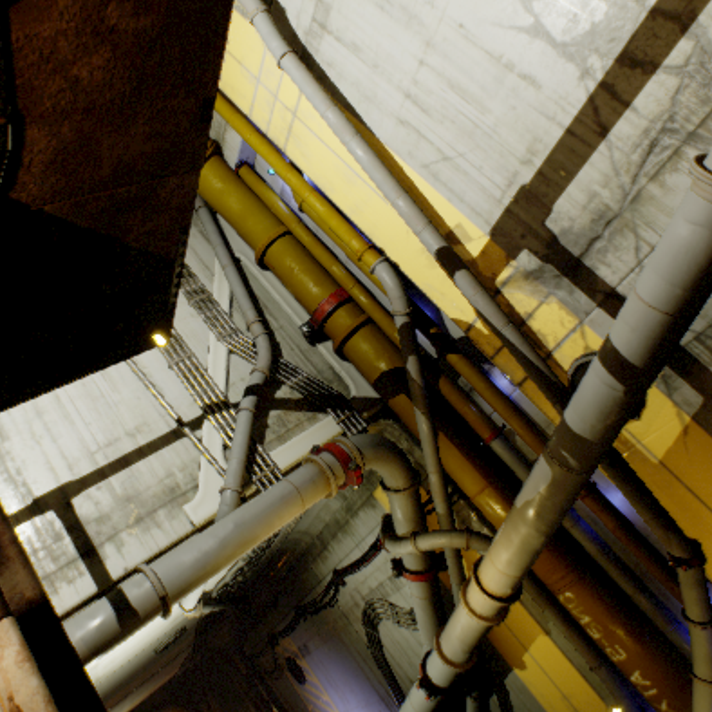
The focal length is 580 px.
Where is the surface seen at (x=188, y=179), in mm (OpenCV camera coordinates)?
(-1159, -1217, 3815)

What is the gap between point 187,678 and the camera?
22.2 m

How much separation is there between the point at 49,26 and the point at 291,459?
664 cm

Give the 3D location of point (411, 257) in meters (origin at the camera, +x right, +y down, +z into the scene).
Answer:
(0.73, -1.37, 7.95)

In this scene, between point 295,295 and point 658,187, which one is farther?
point 295,295

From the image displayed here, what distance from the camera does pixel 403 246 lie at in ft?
26.1

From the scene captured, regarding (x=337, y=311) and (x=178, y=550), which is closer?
(x=178, y=550)

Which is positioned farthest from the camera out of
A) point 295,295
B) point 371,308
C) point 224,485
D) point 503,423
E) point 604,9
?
point 295,295

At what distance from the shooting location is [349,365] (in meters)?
9.73

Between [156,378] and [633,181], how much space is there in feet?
21.5

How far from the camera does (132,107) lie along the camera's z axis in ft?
10.0

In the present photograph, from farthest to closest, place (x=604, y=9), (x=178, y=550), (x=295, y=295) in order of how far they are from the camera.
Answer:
(x=295, y=295) → (x=178, y=550) → (x=604, y=9)

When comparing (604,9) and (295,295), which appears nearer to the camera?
(604,9)

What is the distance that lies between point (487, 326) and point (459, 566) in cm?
408

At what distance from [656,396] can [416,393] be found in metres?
3.02

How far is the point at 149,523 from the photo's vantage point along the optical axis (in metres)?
7.24

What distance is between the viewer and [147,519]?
7.25m

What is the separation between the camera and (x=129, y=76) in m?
2.90

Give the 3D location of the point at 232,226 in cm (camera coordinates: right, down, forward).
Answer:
(-226, -234, 1012)

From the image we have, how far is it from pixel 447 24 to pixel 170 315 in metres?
4.40

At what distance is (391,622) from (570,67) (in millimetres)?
10604

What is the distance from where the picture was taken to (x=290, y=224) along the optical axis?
31.4 feet

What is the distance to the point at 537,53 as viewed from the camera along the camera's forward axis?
5717mm
